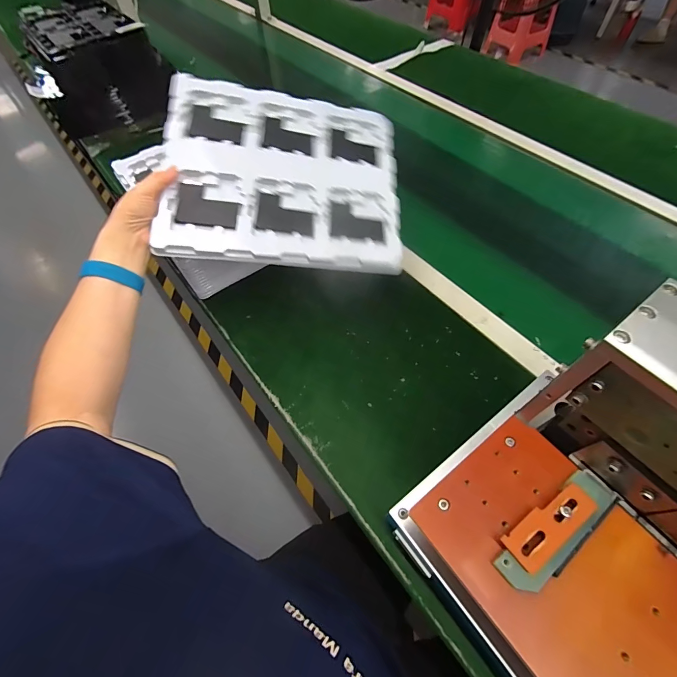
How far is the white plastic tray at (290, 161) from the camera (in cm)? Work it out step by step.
Endpoints: (152, 221), (400, 221)
Physical span ≈ 35.4 cm
Span in the image = 400 − 152 = 248 px
Focal length ≈ 340 px
Distance from the camera = focal length × physical span / span in the image = 340 × 35.4 / 248 = 48.5 cm
